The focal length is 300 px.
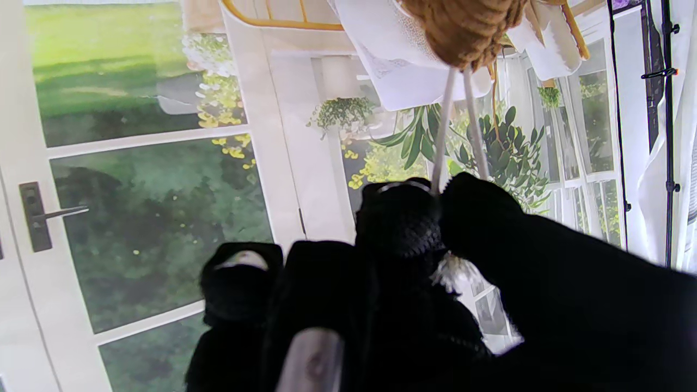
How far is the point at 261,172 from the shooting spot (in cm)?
41.1

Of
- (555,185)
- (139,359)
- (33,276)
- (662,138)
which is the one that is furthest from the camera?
(662,138)

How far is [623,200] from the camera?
0.91 meters

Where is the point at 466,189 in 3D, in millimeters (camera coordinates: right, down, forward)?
(31, -1, 82)

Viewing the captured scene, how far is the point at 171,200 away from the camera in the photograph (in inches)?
14.30

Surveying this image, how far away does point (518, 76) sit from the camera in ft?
2.18

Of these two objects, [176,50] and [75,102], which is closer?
[75,102]

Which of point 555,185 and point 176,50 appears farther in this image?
point 555,185

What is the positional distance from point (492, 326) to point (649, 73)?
898mm

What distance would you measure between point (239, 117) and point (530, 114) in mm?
637

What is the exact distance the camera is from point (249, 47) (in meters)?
0.41

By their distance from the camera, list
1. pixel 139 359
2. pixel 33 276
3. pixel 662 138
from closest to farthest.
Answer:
pixel 33 276
pixel 139 359
pixel 662 138

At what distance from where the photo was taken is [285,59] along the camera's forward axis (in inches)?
16.77

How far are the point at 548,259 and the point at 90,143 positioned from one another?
1.438 ft

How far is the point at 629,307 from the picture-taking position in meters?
0.05

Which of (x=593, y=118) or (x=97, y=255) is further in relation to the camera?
(x=593, y=118)

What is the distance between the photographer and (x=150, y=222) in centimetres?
35.2

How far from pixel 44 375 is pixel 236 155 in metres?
0.31

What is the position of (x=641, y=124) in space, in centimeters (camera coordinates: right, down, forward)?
(88.7, -21.2, 90.6)

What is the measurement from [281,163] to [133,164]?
0.17 m

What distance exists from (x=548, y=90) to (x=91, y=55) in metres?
0.87

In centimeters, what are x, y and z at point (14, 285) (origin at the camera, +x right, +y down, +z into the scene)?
(-35.2, 9.5, 30.0)

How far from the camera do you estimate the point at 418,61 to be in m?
0.52
